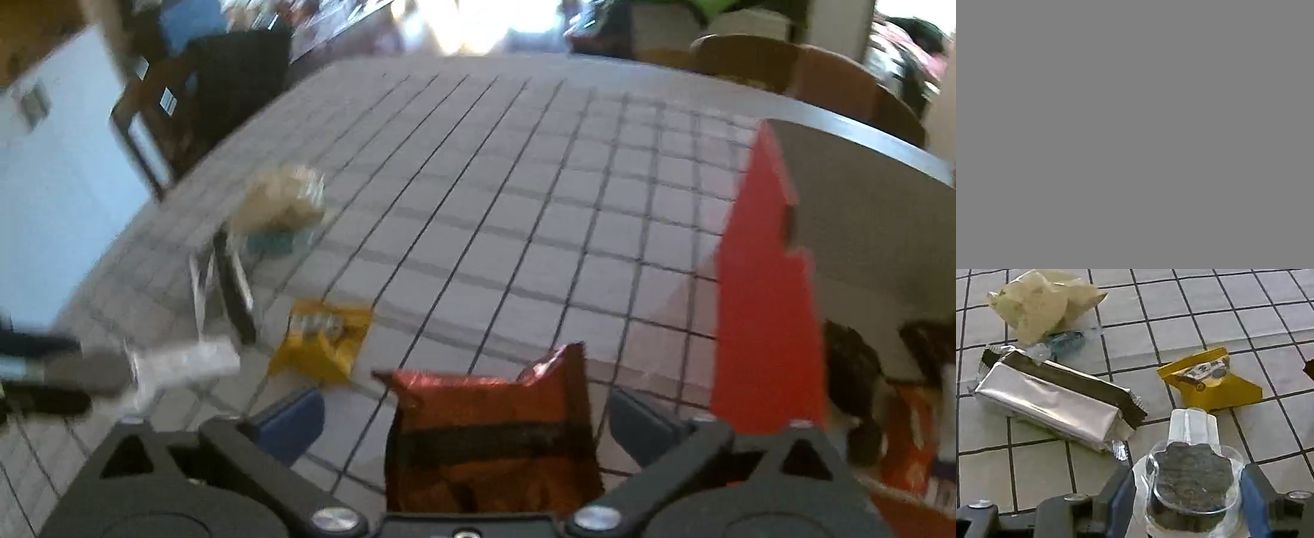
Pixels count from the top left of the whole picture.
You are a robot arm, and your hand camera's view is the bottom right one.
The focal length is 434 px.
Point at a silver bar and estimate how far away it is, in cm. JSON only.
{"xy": [1047, 403], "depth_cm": 26.9}
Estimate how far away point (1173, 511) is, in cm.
13.0
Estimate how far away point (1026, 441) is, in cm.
27.1
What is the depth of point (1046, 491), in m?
0.25
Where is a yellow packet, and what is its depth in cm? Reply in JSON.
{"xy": [1209, 380], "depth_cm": 29.4}
